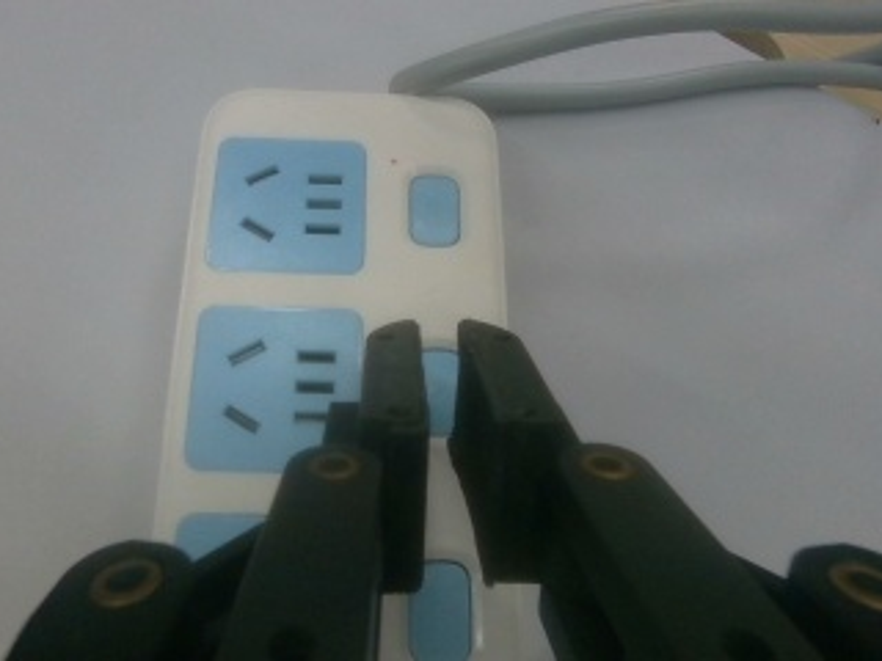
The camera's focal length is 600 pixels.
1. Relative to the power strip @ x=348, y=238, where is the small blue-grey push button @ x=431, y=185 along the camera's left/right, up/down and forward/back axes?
Right: 1.9 cm, then up: 1.3 cm, then forward: 0.6 cm.
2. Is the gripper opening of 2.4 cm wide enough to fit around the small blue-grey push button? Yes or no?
Yes.
